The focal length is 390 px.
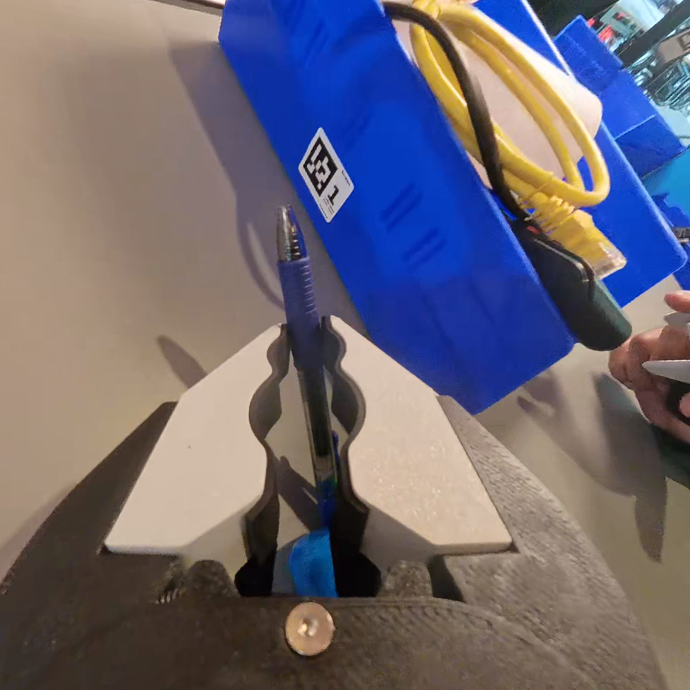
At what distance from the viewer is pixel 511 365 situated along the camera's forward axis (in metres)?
0.171

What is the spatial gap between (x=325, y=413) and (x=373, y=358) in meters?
0.044

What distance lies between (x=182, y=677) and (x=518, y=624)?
0.146 ft

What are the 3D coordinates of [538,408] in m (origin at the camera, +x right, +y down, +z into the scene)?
(0.145, 0.051, 0.313)

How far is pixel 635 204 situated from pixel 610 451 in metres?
0.195

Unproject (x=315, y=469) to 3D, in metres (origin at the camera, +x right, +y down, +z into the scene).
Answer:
(-0.013, 0.052, 0.156)

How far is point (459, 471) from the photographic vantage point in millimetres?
78

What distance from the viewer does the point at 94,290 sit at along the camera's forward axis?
6.13 inches

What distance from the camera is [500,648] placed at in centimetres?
4.9

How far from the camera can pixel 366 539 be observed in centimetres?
7.1

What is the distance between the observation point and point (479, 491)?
0.242 ft

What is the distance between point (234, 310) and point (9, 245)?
0.305 feet

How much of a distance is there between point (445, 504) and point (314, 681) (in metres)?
0.036

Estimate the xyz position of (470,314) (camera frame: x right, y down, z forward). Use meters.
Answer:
(0.053, -0.012, 0.179)

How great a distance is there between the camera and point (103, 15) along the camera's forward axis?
215 millimetres

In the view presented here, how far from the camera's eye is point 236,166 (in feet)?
0.755

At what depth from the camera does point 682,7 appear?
1240 millimetres
